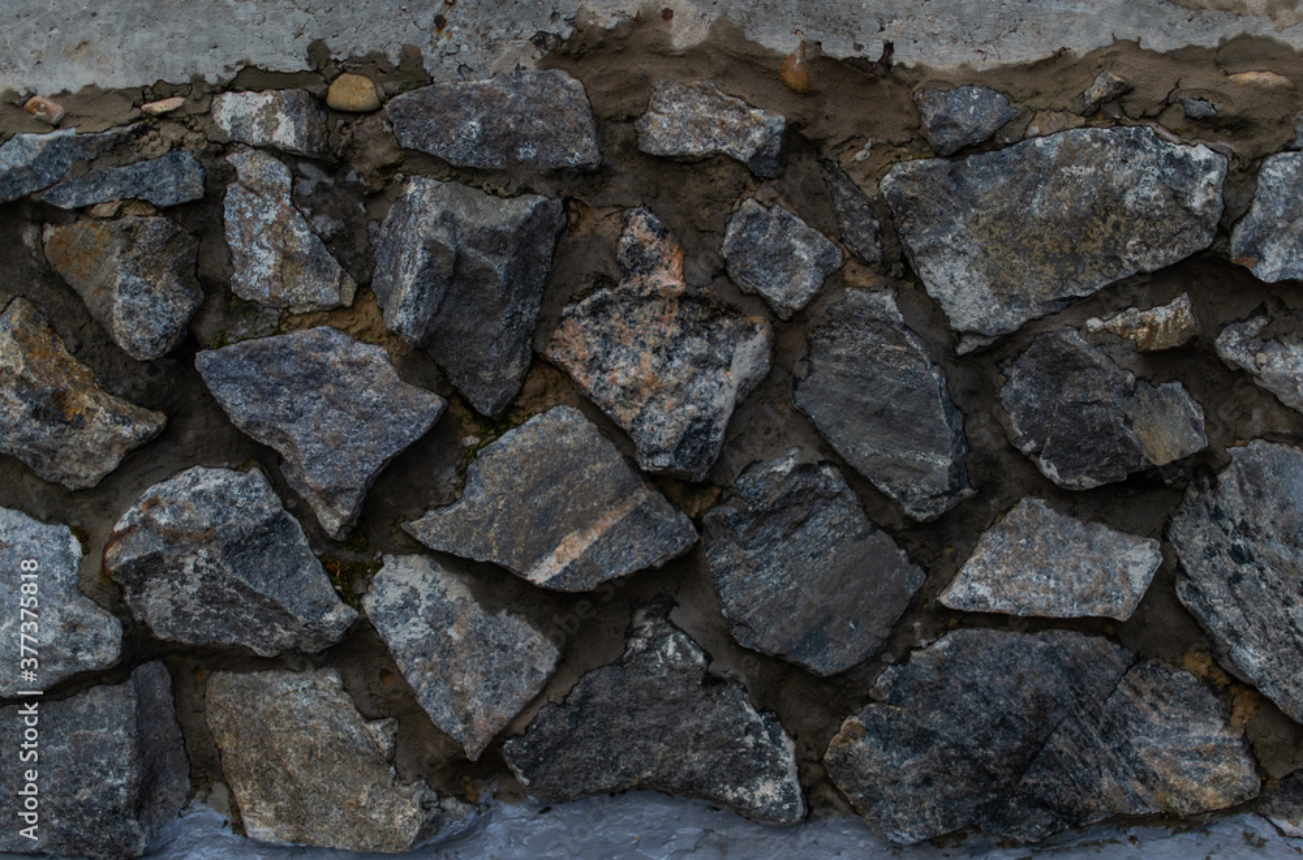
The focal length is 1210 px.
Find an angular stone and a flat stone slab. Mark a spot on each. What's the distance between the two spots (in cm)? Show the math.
Angular stone: at (1035, 739), depth ≈ 104.0 cm
Flat stone slab: at (559, 508), depth ≈ 103.9 cm
Gap across the image ≈ 45.3 cm
Depth gap = 104.0 − 103.9 = 0.1 cm
Distance = √(gap across the image² + depth gap²) = √(45.3² + 0.1²) = 45.3 cm
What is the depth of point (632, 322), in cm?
102.0
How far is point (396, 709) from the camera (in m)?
1.082
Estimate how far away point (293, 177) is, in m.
1.039
